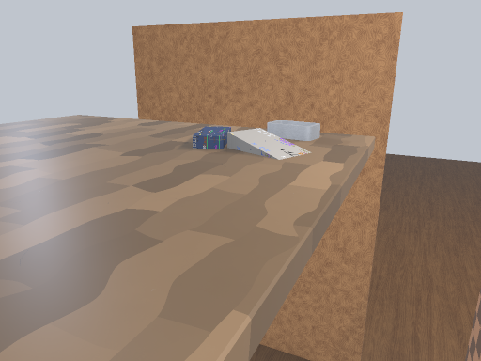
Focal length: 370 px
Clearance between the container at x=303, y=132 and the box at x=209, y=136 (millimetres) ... 80
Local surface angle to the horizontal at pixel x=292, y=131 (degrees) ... 89
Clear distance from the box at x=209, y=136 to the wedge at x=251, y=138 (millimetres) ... 6
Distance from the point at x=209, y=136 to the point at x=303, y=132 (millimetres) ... 198
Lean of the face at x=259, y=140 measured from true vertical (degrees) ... 77
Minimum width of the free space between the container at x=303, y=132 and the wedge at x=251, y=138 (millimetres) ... 67
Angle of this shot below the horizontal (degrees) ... 16
